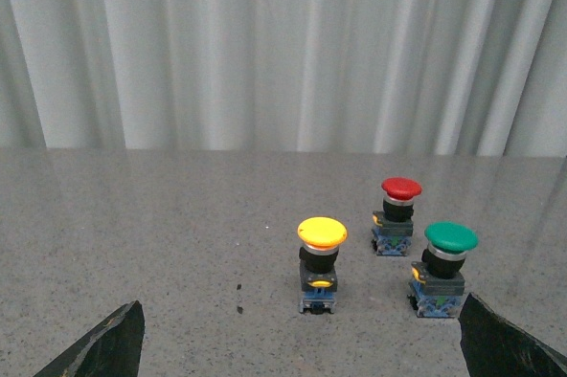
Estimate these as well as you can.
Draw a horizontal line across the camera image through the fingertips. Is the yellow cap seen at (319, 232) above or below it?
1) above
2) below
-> 1
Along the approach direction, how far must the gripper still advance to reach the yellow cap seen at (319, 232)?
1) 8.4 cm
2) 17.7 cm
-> 2
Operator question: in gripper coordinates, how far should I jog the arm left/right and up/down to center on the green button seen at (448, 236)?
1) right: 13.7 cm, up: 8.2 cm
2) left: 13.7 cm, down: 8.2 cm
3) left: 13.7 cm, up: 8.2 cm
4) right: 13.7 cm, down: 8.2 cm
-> 4
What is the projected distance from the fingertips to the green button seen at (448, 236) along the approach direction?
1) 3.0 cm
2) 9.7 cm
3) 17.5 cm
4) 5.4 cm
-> 3
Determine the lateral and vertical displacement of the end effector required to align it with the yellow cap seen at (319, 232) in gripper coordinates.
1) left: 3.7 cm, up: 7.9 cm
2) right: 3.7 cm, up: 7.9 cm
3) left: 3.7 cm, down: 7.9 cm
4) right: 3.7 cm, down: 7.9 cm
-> 4
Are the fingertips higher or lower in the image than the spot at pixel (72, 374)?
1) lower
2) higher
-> 2
